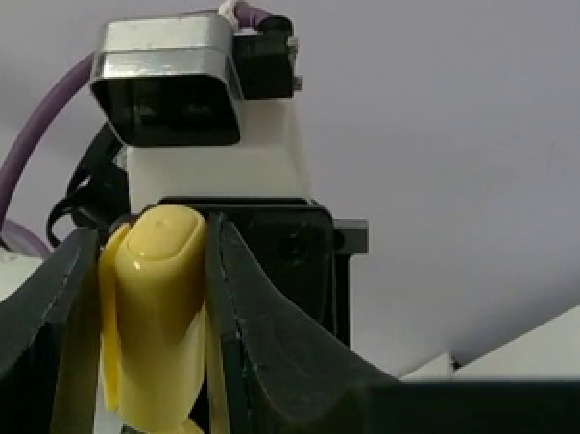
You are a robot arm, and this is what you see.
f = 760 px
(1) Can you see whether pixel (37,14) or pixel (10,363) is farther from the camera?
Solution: Pixel (37,14).
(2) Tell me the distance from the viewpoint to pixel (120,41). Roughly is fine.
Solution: 0.22 m.
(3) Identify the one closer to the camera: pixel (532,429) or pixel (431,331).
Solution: Pixel (532,429).
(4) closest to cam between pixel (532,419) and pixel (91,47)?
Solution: Pixel (532,419).
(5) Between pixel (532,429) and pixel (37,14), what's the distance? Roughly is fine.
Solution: 0.73 m.
